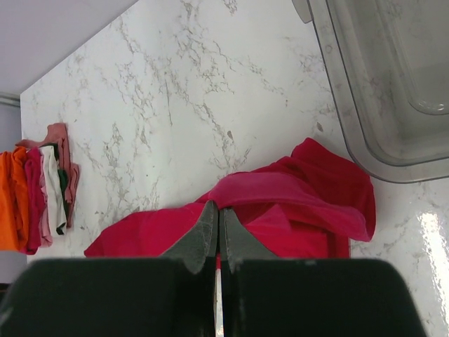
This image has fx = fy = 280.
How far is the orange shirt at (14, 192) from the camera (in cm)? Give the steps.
True size: about 20.8 cm
Endpoints: (14, 150), (14, 249)
Size in the image = 249 - 150 = 99 px
Depth = focal length * true size / size in the image = 280 * 20.8 / 99 = 58.8 cm
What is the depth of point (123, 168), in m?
0.536
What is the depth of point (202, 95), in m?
0.436
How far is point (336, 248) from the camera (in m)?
0.313
